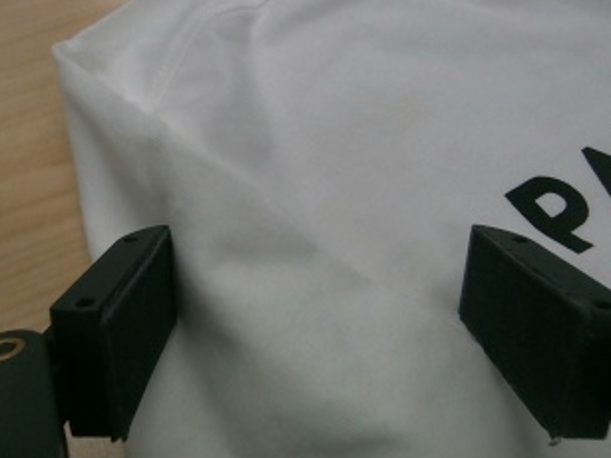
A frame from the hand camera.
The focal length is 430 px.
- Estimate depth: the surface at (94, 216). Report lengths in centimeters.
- ~10.3cm
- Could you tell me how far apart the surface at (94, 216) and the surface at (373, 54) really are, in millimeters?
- ~99mm
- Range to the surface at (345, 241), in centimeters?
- ~10.1cm
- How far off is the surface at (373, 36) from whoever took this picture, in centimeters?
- ~14.6cm
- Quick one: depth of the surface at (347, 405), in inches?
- ~3.2in
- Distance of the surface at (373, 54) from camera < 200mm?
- yes
